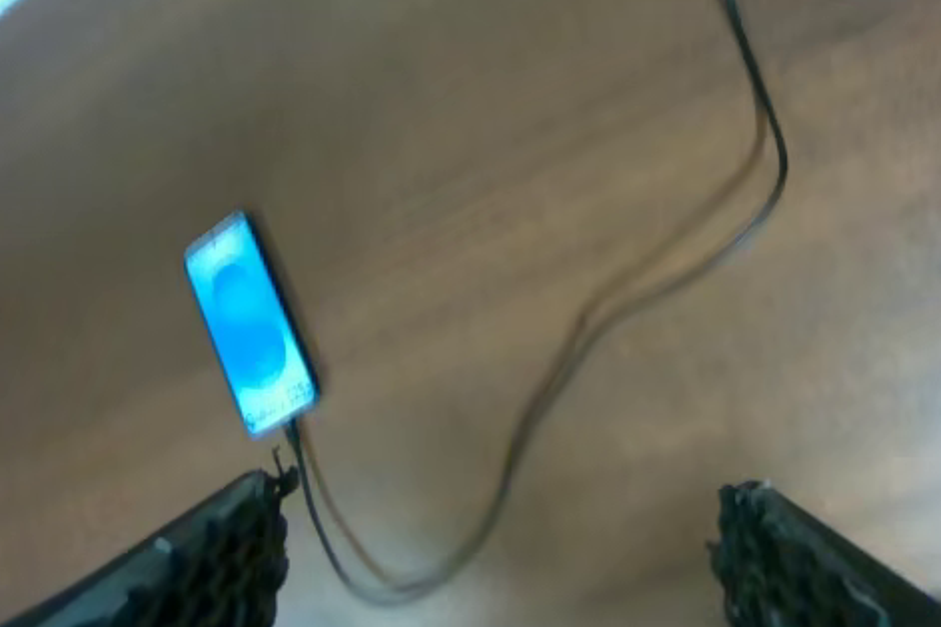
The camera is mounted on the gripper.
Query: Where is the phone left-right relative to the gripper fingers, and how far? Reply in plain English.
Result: About 18.6 cm to the left.
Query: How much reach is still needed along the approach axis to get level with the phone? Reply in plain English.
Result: 34.7 cm along the approach axis.
